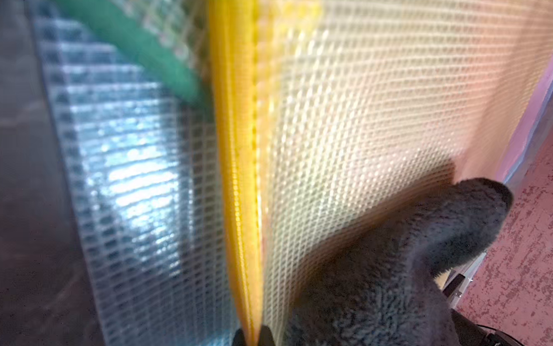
**Question:** Checking: how far is the spot at <27, 263> from my camera right now (cm)? Roughly is fine.
**Answer:** about 5 centimetres

**Question:** Please estimate how far the spot at <27, 263> lies from the spot at <536, 328>. (in cm) Roughly is fine.
**Answer:** about 89 centimetres

**Question:** What's the distance from my viewpoint to the spot at <543, 160> (cm)? Roughly is fine.
**Answer:** about 57 centimetres

